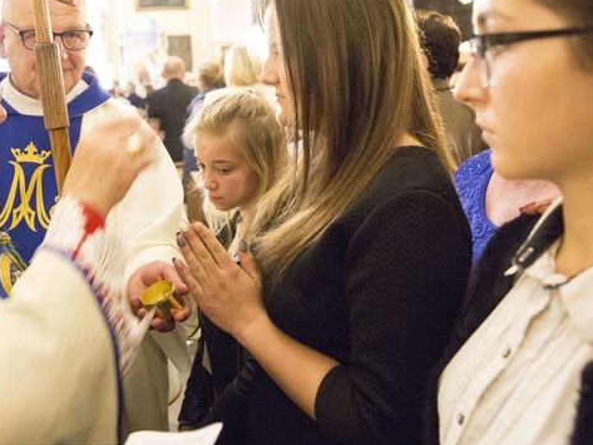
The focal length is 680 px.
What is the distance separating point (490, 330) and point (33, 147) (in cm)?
192

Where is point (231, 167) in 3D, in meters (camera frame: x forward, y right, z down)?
(2.30, -0.22, -0.19)

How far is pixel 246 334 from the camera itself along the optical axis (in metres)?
1.39

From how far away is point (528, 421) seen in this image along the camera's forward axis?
3.29 ft

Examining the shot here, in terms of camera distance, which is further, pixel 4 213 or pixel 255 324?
pixel 4 213

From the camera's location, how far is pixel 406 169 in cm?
132

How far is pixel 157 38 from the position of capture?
608 inches

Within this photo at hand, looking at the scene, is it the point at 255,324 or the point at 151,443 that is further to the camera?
the point at 255,324

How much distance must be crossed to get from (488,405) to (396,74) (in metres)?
0.67

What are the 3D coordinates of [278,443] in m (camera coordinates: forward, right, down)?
(1.44, -0.04, 0.46)

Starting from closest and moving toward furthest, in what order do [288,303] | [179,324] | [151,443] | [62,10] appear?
[151,443] → [288,303] → [179,324] → [62,10]

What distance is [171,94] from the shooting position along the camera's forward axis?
751 cm

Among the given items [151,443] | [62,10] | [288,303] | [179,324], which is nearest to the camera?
[151,443]

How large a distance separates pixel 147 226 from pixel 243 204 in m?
0.34

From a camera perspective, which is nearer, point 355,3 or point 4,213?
point 355,3

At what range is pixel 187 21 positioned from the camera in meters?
16.1

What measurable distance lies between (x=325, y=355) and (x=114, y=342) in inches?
16.8

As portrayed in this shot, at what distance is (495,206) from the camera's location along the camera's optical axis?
6.42ft

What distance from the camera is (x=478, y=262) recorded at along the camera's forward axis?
4.17 ft

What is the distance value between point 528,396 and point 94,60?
54.3ft

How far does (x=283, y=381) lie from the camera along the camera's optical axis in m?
1.35

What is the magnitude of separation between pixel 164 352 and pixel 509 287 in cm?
115

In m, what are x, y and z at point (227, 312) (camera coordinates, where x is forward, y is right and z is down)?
(1.41, -0.14, 0.19)
